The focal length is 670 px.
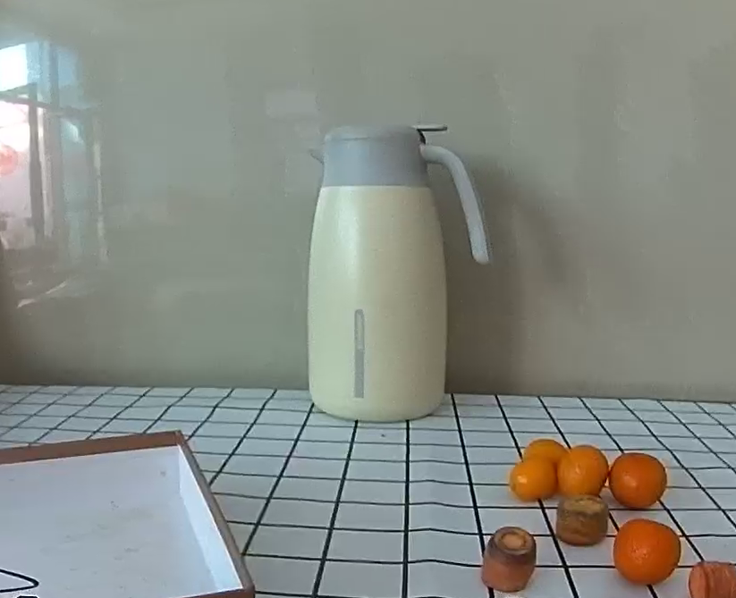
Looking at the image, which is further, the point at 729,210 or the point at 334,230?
the point at 729,210

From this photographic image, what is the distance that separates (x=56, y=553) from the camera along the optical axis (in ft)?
1.103

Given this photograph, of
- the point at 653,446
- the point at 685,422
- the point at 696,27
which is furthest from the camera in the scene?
the point at 696,27

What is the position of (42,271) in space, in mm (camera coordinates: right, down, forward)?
(-395, -47, 753)

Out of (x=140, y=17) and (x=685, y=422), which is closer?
(x=685, y=422)

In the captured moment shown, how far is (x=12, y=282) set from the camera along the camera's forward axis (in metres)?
0.757

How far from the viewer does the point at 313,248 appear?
62.2cm

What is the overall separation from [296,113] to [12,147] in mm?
358

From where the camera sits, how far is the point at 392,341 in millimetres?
594

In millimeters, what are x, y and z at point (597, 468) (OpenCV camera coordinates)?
(160, 109, 429)

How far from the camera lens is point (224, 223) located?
73.6 centimetres

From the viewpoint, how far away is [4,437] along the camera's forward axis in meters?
0.541

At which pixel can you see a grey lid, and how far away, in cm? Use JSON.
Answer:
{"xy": [374, 159], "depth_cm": 58.9}

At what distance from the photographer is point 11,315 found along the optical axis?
0.762 metres

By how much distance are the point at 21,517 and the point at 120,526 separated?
73 millimetres

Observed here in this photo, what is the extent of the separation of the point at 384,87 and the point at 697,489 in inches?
19.83

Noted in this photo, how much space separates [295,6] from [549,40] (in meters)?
0.281

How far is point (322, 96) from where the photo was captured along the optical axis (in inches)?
28.16
